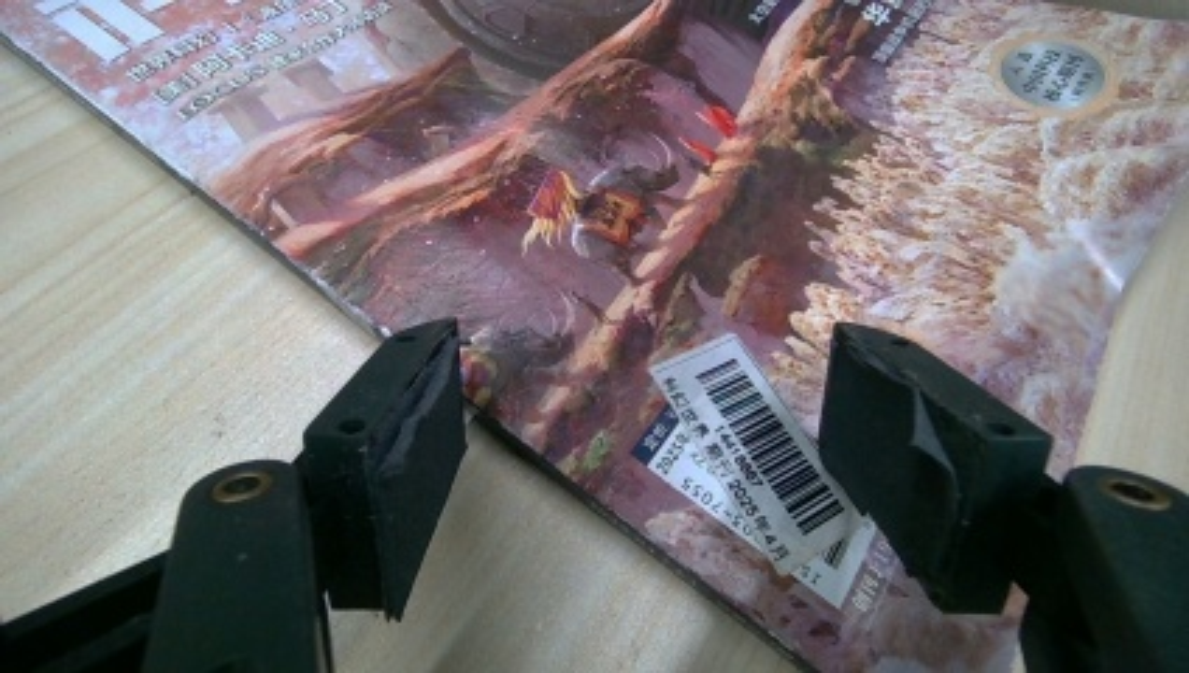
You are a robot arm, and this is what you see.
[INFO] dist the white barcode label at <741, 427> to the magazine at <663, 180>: 0.061 metres
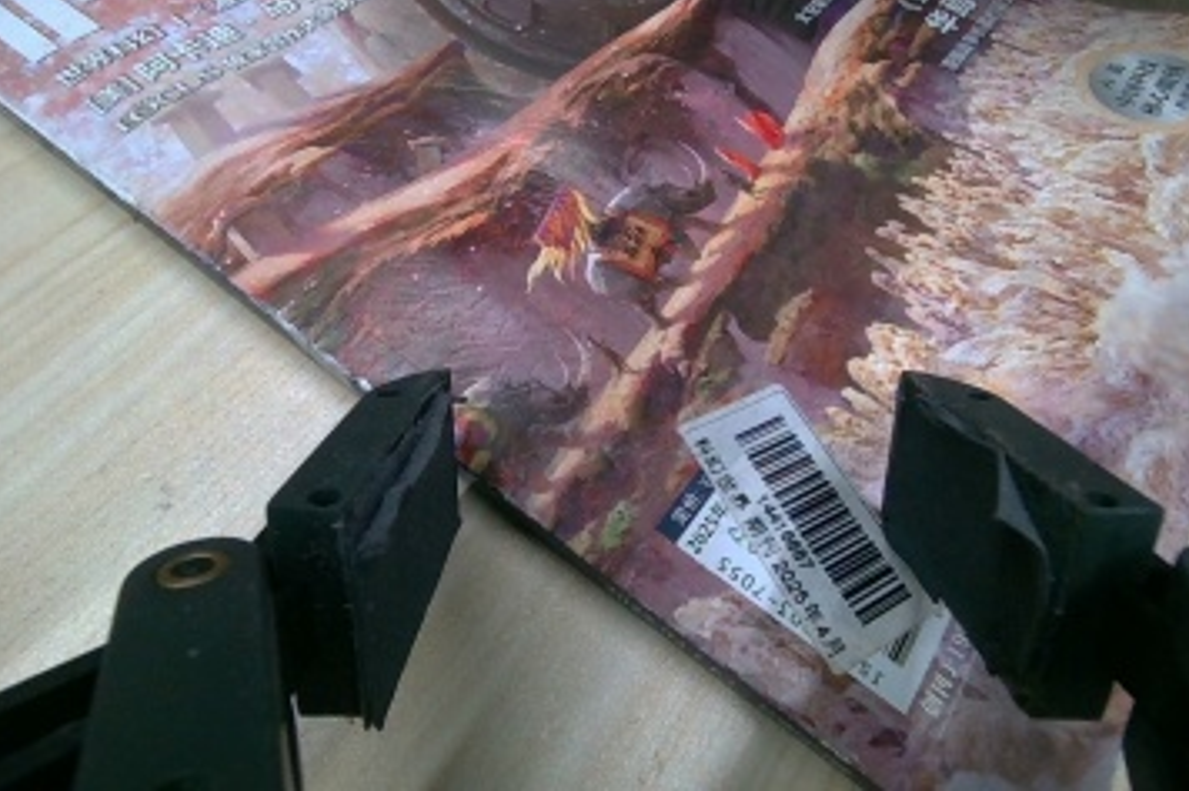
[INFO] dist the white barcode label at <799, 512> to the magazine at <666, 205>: 0.063 metres
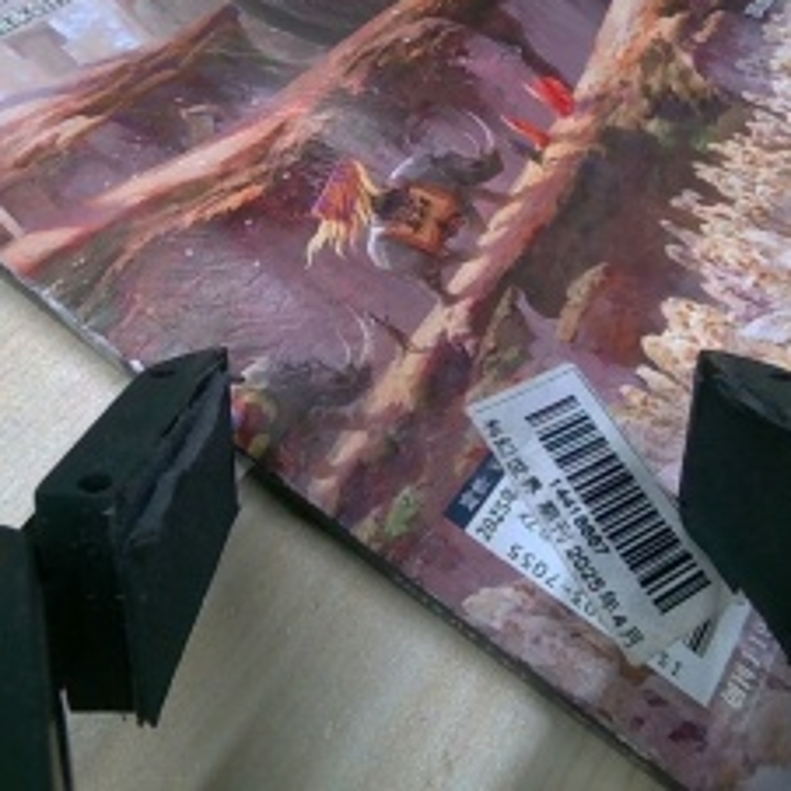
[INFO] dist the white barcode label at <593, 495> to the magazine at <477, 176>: 0.062 metres
